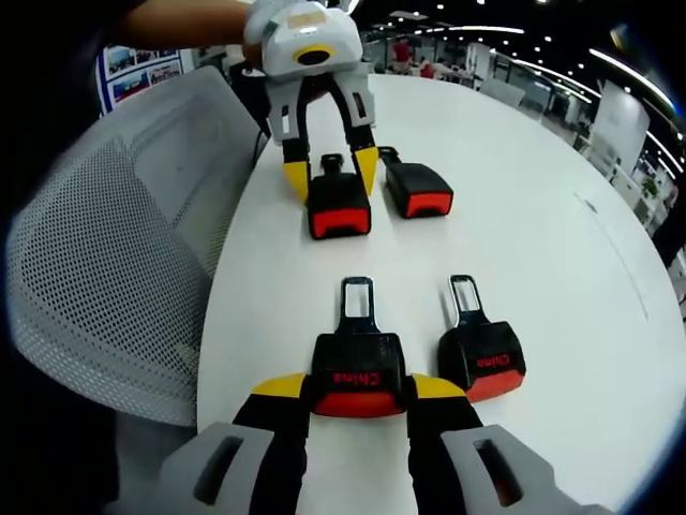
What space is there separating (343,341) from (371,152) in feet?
0.564

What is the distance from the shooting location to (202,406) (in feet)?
0.362

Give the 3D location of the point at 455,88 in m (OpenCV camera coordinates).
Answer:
(0.634, -1.061, 0.944)

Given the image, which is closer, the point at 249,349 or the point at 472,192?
the point at 249,349

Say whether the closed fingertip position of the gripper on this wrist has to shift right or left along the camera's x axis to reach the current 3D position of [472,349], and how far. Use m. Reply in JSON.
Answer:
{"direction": "right", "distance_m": 0.066}

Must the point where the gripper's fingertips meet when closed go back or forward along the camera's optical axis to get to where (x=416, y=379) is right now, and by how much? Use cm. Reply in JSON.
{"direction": "back", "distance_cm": 3.0}

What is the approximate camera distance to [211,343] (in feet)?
0.459

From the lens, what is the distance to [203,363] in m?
0.130

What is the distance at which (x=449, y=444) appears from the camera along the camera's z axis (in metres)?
0.050

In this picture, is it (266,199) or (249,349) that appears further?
(266,199)

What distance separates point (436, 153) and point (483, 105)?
782 millimetres

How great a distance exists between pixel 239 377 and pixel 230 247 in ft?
0.400

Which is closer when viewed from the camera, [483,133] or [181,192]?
[181,192]

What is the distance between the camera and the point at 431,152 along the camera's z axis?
307mm

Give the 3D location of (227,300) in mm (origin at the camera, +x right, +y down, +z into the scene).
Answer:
(-97, 29, 162)

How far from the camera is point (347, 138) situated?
195mm

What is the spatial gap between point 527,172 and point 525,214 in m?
0.172

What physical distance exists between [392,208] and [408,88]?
888mm

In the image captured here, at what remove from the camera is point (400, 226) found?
0.677ft

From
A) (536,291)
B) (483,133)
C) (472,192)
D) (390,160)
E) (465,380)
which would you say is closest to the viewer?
(465,380)

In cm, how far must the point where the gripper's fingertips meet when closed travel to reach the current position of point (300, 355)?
3.8

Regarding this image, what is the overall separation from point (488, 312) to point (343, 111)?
0.727 feet

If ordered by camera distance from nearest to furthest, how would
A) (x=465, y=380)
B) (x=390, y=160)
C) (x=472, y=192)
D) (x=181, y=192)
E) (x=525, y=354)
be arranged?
1. (x=465, y=380)
2. (x=525, y=354)
3. (x=181, y=192)
4. (x=472, y=192)
5. (x=390, y=160)

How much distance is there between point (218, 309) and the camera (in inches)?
6.19

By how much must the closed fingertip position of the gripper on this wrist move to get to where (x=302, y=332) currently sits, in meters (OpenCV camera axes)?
(-0.036, -0.016, 0.023)

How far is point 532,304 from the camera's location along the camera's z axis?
153 millimetres

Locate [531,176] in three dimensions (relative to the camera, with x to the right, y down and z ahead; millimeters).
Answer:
(334, -163, 294)
